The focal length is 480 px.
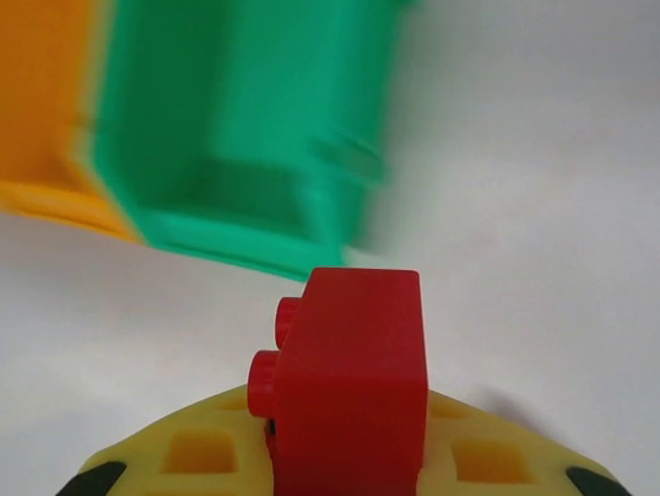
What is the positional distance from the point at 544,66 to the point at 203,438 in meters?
0.213

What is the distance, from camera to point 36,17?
0.294 meters

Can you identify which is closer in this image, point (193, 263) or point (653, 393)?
point (653, 393)

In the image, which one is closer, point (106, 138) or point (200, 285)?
point (106, 138)

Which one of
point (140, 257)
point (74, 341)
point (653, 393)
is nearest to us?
point (653, 393)

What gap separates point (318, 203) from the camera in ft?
0.572

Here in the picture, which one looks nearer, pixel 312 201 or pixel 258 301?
pixel 312 201

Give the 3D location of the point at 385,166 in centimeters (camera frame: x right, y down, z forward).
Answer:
(2.7, -3.9, 23.1)

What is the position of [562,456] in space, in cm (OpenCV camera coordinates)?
(3.2, 2.8, 6.5)

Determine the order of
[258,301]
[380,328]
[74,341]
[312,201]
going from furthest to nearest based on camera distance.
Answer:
[74,341] > [258,301] > [312,201] > [380,328]

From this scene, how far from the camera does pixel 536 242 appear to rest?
0.214 meters

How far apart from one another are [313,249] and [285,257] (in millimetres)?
18

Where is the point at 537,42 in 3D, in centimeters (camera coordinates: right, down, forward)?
(9.4, -9.3, 21.3)

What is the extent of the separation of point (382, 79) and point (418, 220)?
70 mm

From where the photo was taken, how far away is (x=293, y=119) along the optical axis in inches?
10.24

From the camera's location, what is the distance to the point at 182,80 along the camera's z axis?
9.79 inches

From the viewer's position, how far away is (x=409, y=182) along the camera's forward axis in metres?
0.238

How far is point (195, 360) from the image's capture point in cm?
29.1

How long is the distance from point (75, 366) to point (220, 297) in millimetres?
131

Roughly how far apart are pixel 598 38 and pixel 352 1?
0.375 feet

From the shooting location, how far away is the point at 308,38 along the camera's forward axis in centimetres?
25.6

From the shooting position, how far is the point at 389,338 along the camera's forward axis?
6.7cm

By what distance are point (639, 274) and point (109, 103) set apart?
240mm
